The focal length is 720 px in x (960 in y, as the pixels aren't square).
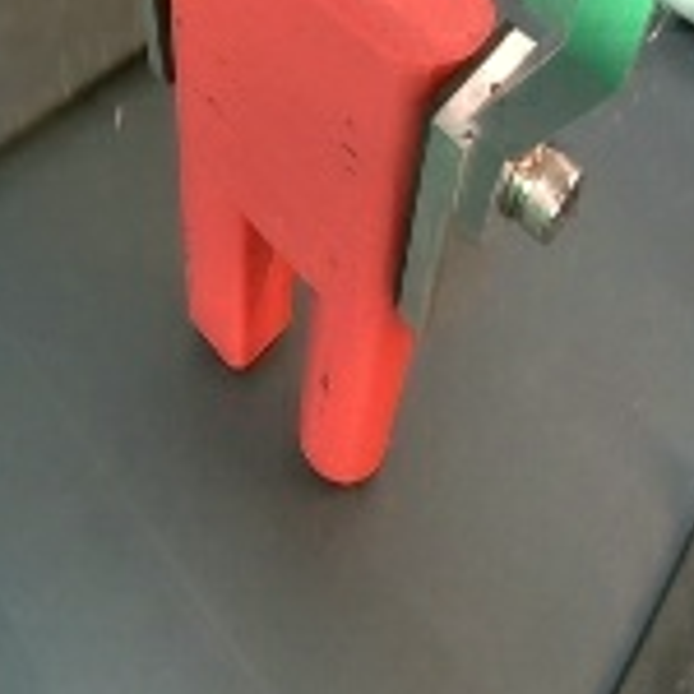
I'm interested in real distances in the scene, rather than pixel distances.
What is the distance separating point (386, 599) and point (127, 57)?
0.164m

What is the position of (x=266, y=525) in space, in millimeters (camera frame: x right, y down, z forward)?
(-21, 34, 184)

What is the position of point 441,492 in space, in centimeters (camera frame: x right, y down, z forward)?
(2.4, 2.8, 19.4)

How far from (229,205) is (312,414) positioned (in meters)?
0.043

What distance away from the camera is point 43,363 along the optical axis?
0.197 meters

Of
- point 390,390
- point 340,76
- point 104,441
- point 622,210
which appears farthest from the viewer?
point 622,210

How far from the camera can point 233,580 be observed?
0.177 meters

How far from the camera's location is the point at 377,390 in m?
0.161

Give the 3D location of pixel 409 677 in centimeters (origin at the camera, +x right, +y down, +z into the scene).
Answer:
(1.4, 5.7, 17.2)

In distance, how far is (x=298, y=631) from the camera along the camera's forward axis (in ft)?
0.569

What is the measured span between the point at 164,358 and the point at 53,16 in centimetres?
10.0

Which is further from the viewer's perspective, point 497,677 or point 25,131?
point 25,131

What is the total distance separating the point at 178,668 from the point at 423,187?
0.103 metres

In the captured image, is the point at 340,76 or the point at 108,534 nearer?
the point at 340,76

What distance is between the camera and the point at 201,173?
159 mm

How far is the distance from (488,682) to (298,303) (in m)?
0.092

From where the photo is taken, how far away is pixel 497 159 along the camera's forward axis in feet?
0.356

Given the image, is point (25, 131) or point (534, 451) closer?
point (534, 451)

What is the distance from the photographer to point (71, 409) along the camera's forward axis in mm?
192

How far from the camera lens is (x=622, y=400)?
21.3cm

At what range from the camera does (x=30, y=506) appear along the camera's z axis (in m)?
0.178

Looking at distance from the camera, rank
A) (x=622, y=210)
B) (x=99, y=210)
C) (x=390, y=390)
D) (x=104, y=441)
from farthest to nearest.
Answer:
(x=622, y=210) > (x=99, y=210) > (x=104, y=441) > (x=390, y=390)

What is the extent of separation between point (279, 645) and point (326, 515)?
0.028 meters
